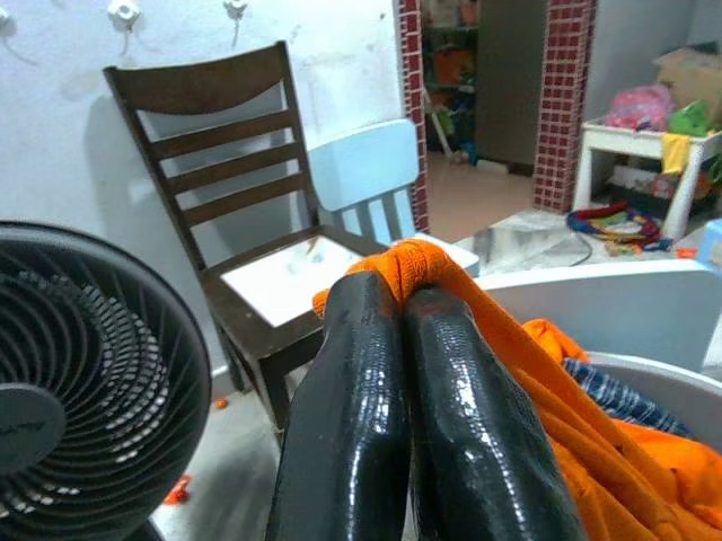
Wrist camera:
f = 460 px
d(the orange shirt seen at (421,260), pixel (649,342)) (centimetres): 53.6
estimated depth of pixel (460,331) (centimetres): 7.1
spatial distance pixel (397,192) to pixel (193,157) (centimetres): 57.7
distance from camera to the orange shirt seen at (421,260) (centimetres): 8.9
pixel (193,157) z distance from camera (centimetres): 102.3
